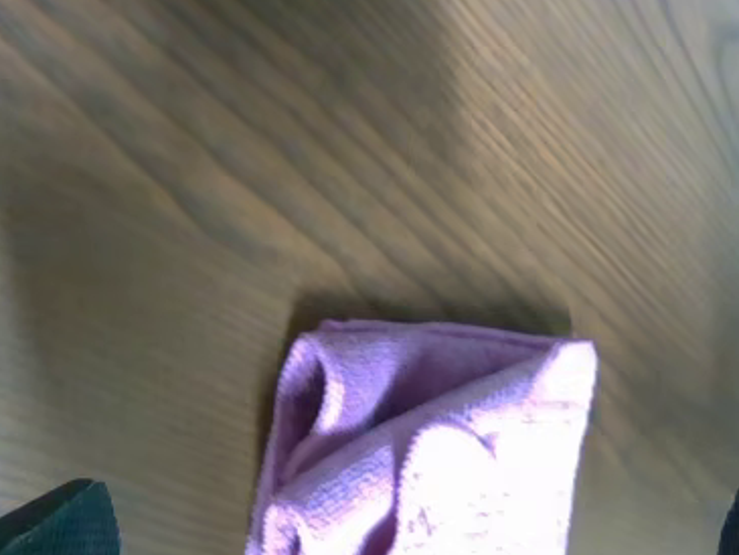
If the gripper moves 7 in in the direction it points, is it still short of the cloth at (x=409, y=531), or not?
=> nope
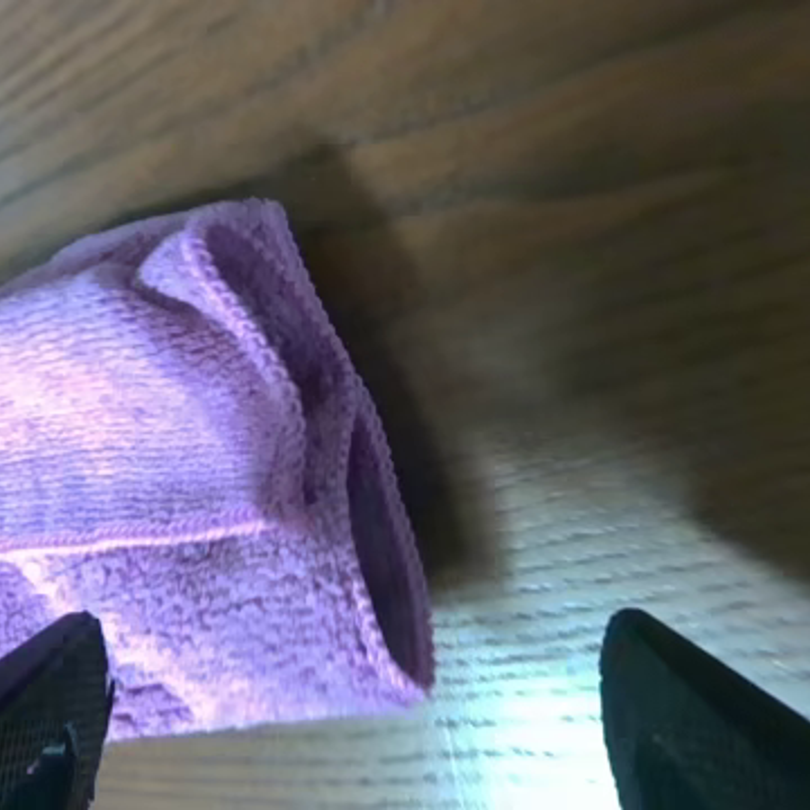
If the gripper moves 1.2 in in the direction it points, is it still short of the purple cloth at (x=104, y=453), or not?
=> yep
